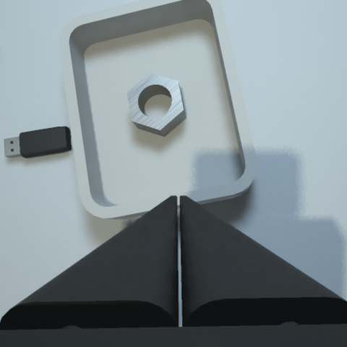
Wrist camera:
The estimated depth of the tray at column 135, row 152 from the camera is 23.6 cm.
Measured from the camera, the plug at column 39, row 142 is 24.0 cm away.
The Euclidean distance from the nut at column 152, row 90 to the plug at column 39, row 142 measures 8.1 cm.
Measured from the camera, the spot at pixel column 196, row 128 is 23.3 cm away.
